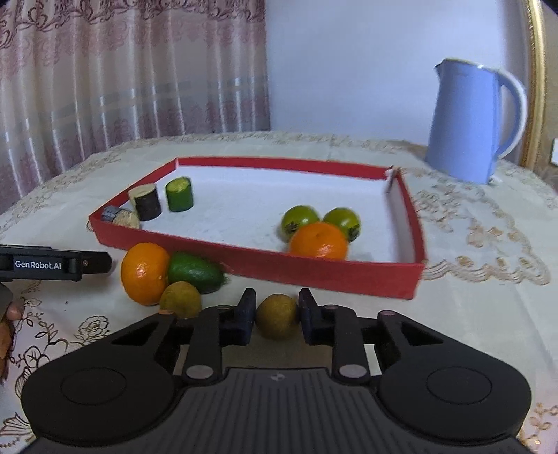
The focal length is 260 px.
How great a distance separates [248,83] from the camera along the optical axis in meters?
1.185

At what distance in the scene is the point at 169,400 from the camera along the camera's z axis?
44 millimetres

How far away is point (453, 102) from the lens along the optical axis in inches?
13.68

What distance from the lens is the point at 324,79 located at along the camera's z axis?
1035mm

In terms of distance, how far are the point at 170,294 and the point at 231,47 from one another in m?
1.282

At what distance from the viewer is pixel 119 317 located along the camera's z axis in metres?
0.159

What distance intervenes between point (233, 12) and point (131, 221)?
49.03 inches

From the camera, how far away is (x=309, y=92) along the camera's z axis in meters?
1.113

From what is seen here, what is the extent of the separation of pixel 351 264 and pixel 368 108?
3.471ft

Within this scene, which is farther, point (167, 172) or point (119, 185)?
point (119, 185)

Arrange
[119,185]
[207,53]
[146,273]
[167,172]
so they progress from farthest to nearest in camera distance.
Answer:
1. [207,53]
2. [119,185]
3. [167,172]
4. [146,273]

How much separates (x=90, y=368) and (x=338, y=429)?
0.198ft

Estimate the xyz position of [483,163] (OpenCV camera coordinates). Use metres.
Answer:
(0.378, -0.128, 0.357)

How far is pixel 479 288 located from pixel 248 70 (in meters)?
1.354

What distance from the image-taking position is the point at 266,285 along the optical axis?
0.625 feet

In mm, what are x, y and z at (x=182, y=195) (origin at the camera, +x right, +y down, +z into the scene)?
(-106, -43, 275)

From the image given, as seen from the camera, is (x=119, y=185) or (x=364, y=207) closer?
(x=364, y=207)

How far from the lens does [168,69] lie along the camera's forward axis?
2.722 feet

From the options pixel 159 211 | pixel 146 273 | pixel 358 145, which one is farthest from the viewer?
pixel 358 145

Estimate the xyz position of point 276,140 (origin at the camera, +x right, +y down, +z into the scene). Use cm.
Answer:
(-0.3, -21.0, 56.7)

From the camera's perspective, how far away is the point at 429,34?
2.156 ft

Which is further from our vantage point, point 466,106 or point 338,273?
point 466,106

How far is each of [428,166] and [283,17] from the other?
1.107 m
